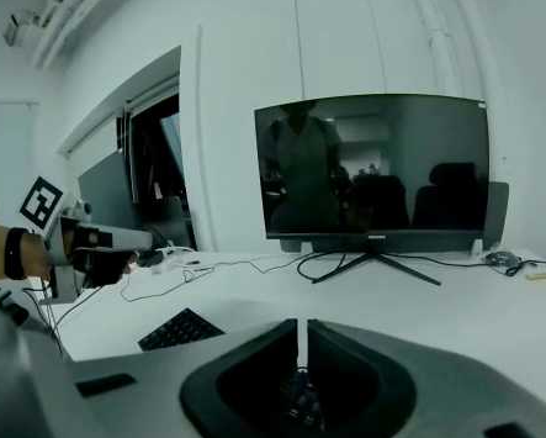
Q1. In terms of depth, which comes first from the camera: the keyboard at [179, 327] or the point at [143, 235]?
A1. Closer: the point at [143, 235]

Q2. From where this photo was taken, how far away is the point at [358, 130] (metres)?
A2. Roughly 0.395 metres.

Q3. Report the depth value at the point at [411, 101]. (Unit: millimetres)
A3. The camera is 331 millimetres from the point at [411, 101].

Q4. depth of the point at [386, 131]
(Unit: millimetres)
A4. 371 millimetres or so.

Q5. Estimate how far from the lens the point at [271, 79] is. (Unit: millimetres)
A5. I'd say 647 millimetres.

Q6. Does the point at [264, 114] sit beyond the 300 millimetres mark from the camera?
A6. yes

